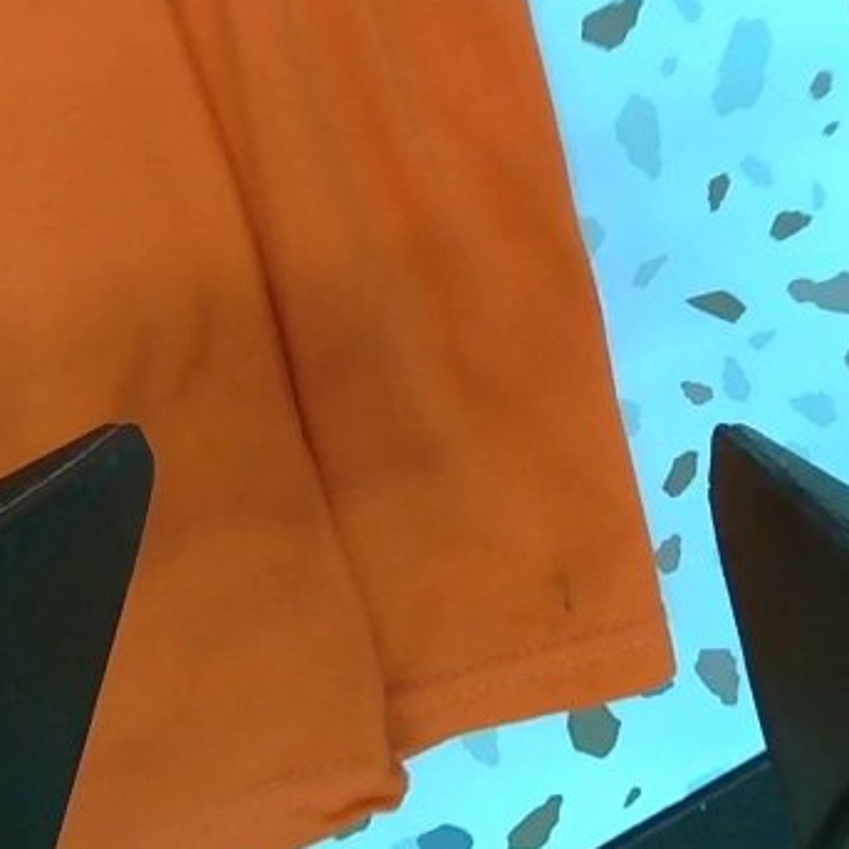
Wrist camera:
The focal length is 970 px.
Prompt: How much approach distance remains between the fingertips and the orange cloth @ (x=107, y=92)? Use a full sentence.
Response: Projected onto the approach axis, the distance from the fingertips to the orange cloth @ (x=107, y=92) comes to 86 millimeters.

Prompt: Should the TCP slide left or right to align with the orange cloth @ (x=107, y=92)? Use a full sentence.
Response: The orange cloth @ (x=107, y=92) lies to the gripper's left.

